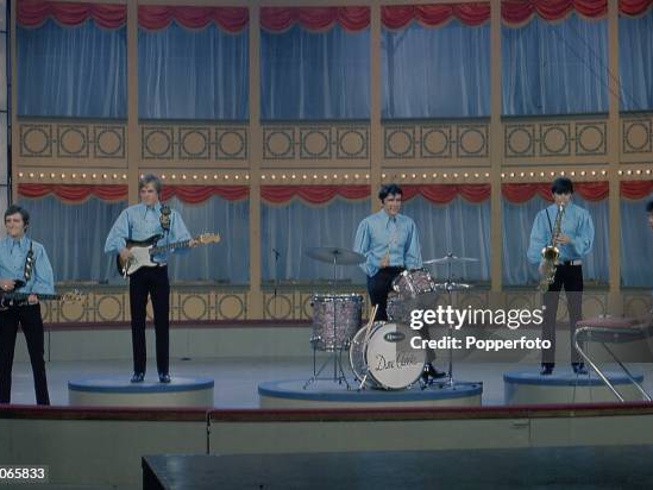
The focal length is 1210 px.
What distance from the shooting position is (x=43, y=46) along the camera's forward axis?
63.6 ft

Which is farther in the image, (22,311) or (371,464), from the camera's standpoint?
(22,311)

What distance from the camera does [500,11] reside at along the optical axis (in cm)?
1958

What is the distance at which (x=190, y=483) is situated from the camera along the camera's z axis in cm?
273

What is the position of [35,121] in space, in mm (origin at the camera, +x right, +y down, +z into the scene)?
(-4661, -1969, 19329)

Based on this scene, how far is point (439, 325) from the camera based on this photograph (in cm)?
1274

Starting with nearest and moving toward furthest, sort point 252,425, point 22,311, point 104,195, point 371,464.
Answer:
point 371,464
point 252,425
point 22,311
point 104,195

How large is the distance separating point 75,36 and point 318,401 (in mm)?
11214

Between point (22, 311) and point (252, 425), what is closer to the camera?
point (252, 425)

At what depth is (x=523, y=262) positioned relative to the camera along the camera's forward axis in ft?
63.5

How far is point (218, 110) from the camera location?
20022mm

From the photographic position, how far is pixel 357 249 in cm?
1116

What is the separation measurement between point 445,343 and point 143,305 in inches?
247

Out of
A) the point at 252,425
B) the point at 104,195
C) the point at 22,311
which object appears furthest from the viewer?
the point at 104,195

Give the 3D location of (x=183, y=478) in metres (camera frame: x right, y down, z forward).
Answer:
(-0.33, 0.54, 2.78)

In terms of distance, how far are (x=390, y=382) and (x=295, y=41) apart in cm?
1089

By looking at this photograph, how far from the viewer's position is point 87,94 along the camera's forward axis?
64.3 ft

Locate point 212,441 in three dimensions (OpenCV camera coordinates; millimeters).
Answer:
(-765, 1318, 8089)

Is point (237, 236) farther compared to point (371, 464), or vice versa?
point (237, 236)

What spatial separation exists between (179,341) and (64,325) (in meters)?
1.72

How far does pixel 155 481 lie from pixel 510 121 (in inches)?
674

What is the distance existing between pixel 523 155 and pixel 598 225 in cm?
165

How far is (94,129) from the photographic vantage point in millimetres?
19591
